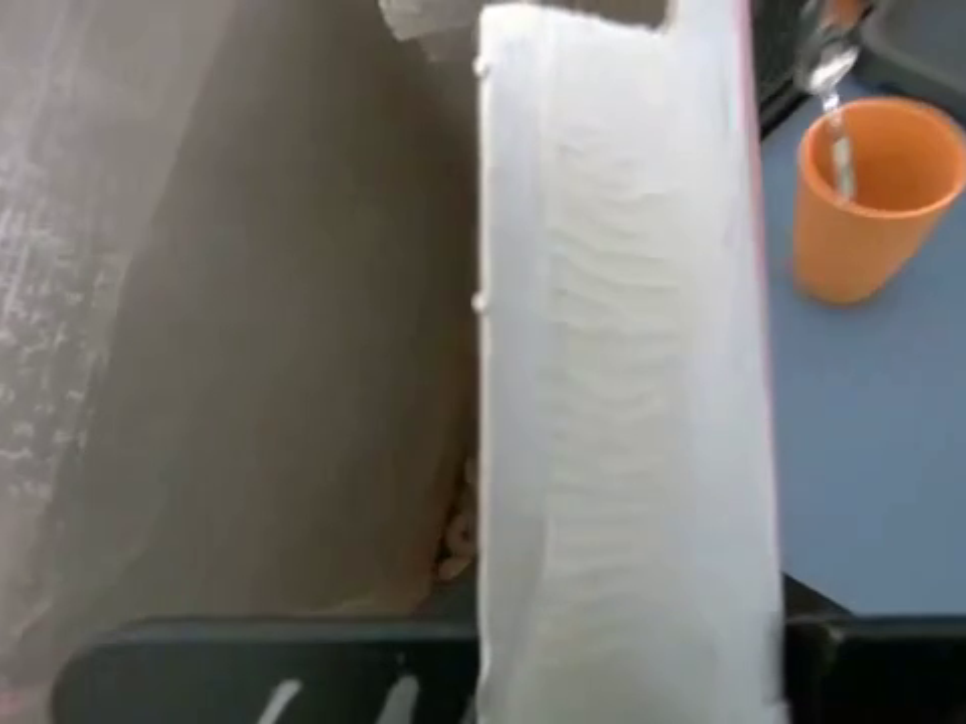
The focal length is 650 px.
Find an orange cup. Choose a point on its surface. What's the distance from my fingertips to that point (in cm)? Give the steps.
Where the fingertips would meet: pixel (601, 482), depth ≈ 11.0 cm
Orange cup: pixel (876, 194), depth ≈ 37.2 cm
Ahead = object depth − fingertip depth = 37.2 − 11.0 = 26.2 cm
Right of the fingertips ≈ 18.3 cm
Down from the fingertips ≈ -11.9 cm
Distance = √(ahead² + right² + down²) = √(26.2² + 18.3² + (-11.9)²) = 34.1 cm
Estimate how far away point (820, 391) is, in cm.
39.0
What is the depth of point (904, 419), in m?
0.37
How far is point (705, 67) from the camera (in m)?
0.06
